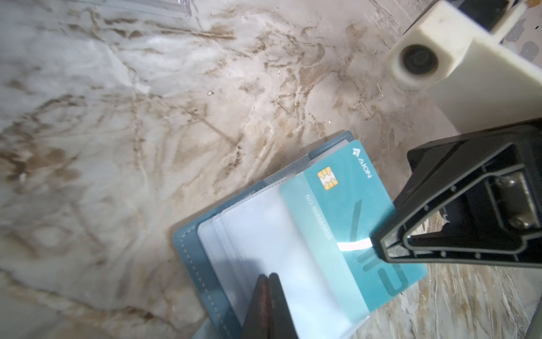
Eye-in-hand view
the spot at (384, 108) camera distance: 22.0 cm
the spot at (477, 165) camera depth: 9.6 cm
distance from camera to the spot at (271, 201): 10.7 cm
less depth (the spot at (307, 40) vs the spot at (43, 50)): the spot at (43, 50)
real distance the spot at (477, 165) to the spot at (271, 201): 10.6 cm
